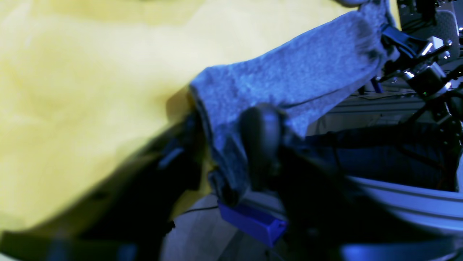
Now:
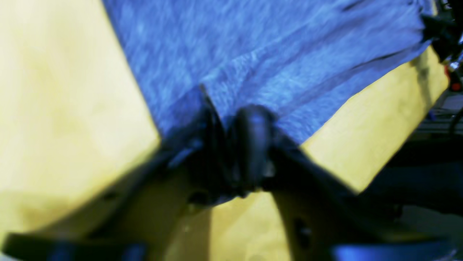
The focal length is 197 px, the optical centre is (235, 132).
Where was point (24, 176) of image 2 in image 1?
out of view
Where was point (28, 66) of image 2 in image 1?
out of view
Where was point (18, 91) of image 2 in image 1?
out of view
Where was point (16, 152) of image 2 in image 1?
out of view
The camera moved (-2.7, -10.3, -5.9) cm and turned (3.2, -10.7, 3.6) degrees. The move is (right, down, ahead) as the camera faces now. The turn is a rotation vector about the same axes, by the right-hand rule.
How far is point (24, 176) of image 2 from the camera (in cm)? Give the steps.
Same point in image 1: out of view, so can't triangulate
Depth: about 9.1 cm
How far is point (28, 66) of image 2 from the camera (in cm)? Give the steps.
Same point in image 1: out of view, so can't triangulate
Depth: about 8.9 cm
